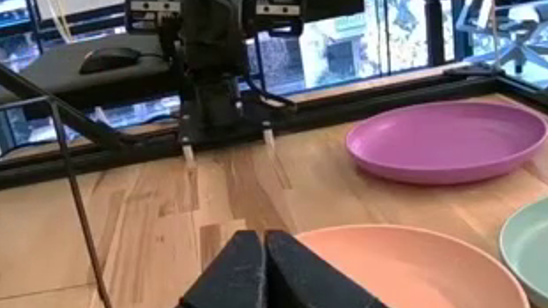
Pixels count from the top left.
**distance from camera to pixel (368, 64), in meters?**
3.322 meters

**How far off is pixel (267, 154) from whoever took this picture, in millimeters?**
704 millimeters

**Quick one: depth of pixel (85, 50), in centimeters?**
130.7 centimeters

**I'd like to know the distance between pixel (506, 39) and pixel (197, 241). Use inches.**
134.7 inches

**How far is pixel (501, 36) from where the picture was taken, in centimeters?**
352.1 centimeters

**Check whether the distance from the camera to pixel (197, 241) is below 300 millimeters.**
No

